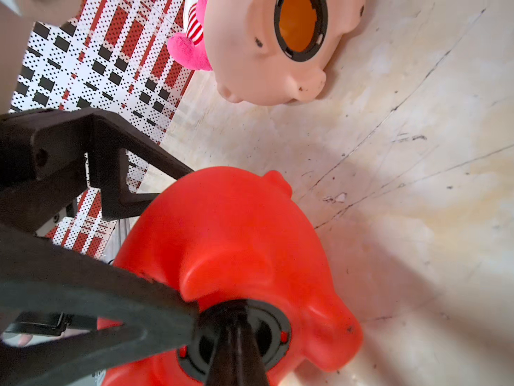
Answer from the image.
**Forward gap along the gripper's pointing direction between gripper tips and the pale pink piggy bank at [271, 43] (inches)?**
roughly 4.5 inches

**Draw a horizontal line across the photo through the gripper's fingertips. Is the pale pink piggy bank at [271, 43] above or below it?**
above

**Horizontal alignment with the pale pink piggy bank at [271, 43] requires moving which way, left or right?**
right

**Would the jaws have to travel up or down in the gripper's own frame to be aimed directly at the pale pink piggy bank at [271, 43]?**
up

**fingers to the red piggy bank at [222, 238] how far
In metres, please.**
roughly 0.045 metres

